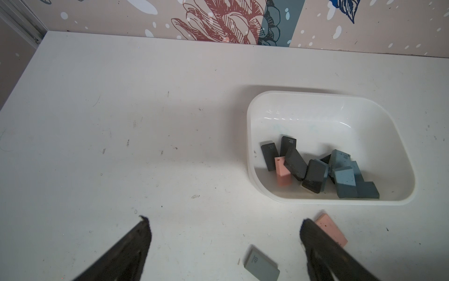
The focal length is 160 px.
Counting only the direction the gripper points, the pink eraser at (x=325, y=221) is ahead of the jaw tips by 10.1 cm.
The black eraser at (x=269, y=148) sits 20.4 cm from the gripper's fingertips.
Relative to my fingers, the pink eraser at (x=325, y=221) is on my right.
Aligning the TCP with the blue eraser at (x=342, y=174) requires a shift to the right.
